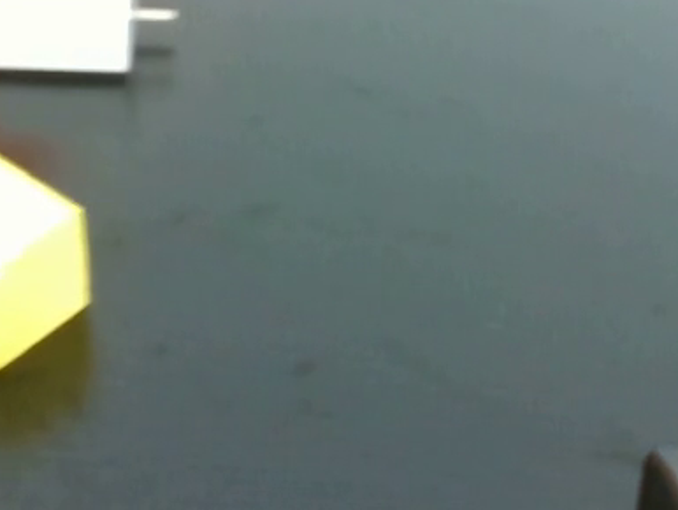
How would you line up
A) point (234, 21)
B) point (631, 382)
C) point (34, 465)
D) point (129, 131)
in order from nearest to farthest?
point (34, 465) < point (631, 382) < point (129, 131) < point (234, 21)

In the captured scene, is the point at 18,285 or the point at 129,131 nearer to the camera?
the point at 18,285

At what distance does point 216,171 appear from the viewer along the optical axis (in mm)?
352

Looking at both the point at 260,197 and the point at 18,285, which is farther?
the point at 260,197

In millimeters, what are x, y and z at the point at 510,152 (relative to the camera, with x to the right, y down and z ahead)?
(60, -36, 378)

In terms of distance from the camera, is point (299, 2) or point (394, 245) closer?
point (394, 245)

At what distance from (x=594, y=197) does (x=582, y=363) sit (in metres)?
0.08

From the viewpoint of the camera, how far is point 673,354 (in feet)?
1.02

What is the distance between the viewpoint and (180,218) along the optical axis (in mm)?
332

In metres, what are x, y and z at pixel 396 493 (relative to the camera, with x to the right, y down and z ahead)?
(0.014, 0.059, 0.265)

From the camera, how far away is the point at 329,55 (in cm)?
41.2

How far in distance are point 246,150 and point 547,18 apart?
0.532 feet

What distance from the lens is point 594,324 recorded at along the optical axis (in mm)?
317

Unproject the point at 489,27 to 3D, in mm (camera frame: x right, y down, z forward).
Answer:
(62, -94, 440)

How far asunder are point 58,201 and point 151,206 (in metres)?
0.06

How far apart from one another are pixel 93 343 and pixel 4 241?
0.04m

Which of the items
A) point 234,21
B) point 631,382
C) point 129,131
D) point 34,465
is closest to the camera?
point 34,465

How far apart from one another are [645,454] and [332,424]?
0.08 metres

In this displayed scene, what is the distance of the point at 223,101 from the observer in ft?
1.25

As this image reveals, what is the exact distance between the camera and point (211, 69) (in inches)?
15.60

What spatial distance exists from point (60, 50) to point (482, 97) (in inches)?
6.12

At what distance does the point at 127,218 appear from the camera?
0.33m

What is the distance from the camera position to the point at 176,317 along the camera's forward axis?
0.30m
